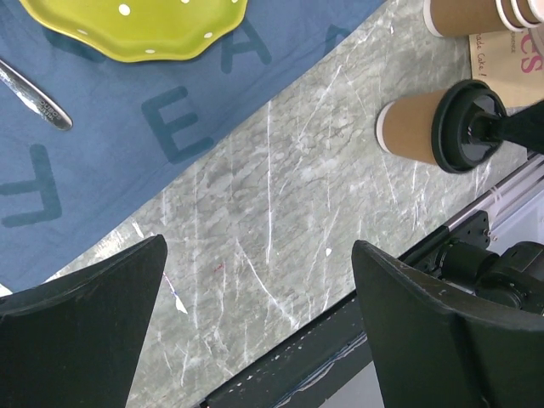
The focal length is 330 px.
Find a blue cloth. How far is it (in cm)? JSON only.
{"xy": [148, 118], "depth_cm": 27.3}
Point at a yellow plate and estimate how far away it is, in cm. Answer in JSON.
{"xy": [129, 30], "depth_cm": 24.8}
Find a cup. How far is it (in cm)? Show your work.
Location: (439, 127)
Edge pixels: (432, 93), (455, 173)
Size in the image = sqrt((455 - 432)^2 + (173 - 93)^2) = 83 px
True size ≈ 8.2 cm
Depth = focal length * true size / size in the image = 330 * 8.2 / 83 = 32.6 cm
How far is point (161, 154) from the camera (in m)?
0.28
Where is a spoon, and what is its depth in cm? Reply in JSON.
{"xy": [36, 101], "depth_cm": 23.5}
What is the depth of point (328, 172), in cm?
37.5
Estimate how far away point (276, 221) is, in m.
0.36
